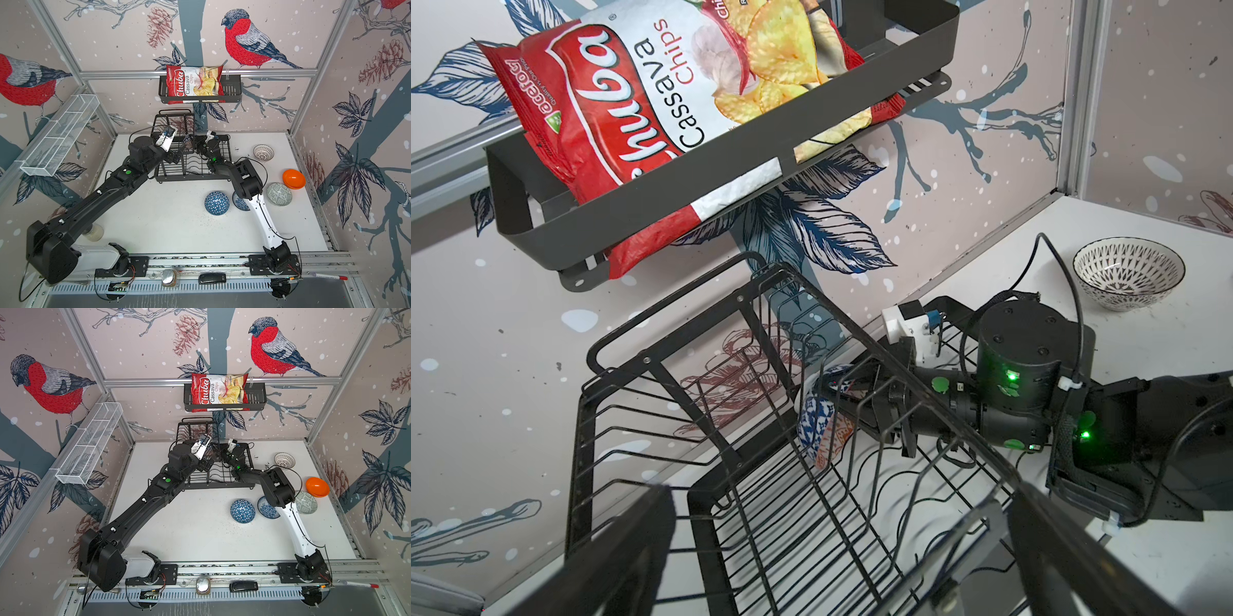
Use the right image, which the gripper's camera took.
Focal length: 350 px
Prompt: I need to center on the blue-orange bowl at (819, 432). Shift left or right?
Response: Left, that's it.

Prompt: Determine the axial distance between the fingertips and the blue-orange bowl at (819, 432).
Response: Close to 204 mm.

